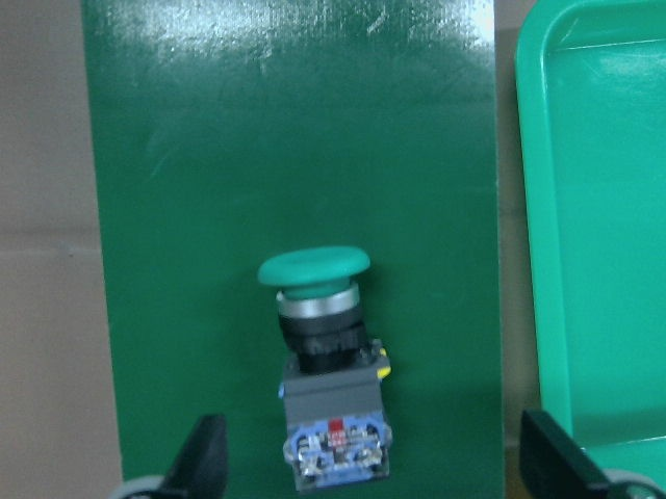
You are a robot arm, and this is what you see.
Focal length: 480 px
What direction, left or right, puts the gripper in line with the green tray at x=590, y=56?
right
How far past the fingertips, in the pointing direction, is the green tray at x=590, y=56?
roughly 4.0 inches
